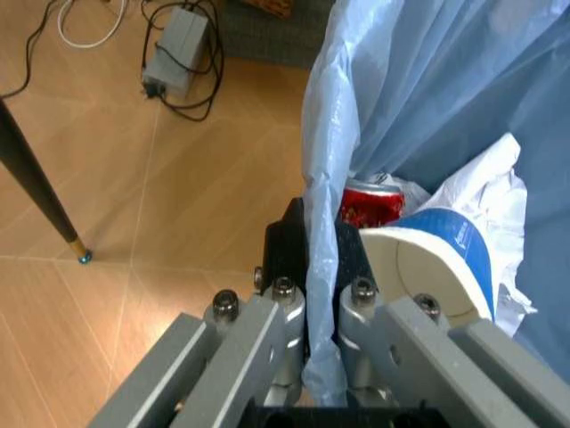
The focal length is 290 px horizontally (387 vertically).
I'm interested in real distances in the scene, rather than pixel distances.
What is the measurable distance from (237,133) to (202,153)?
4.91 inches

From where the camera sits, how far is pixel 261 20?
981 millimetres

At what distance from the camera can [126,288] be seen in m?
0.770

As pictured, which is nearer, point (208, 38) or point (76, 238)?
point (76, 238)

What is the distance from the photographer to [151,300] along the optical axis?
0.771 m

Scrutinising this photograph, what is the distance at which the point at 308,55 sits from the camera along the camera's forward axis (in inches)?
40.68

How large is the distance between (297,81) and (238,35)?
0.772 feet

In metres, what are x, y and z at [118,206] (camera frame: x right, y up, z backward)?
(-0.483, 0.016, -0.831)

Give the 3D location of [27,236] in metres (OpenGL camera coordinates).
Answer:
(-0.700, -0.046, -0.772)

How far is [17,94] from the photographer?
2.930 ft

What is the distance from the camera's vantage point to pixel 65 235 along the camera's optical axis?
2.187 feet

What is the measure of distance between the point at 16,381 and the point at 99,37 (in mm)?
822

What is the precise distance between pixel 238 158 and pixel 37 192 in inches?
20.16

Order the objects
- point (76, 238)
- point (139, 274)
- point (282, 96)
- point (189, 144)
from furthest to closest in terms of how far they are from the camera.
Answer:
point (282, 96) > point (189, 144) > point (139, 274) > point (76, 238)

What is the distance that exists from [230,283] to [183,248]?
0.156 metres

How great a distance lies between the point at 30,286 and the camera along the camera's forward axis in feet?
2.416

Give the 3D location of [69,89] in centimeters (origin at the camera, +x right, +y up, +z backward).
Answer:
(-69.5, 30.0, -92.1)

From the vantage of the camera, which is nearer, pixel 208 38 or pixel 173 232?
pixel 173 232

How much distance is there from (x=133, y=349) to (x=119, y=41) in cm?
78.3

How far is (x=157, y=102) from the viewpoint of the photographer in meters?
0.949

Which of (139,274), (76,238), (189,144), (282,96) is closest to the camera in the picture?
(76,238)

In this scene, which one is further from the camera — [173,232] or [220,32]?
[220,32]

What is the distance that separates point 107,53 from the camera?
98.0 cm
